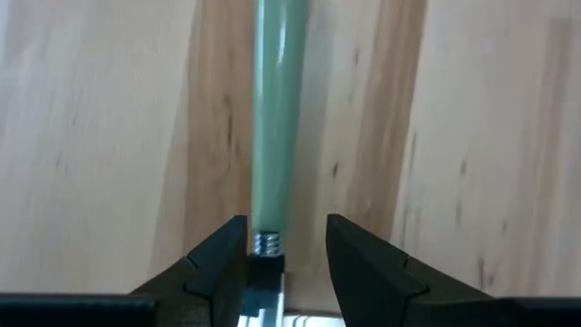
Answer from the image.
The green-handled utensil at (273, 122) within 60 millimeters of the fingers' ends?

yes

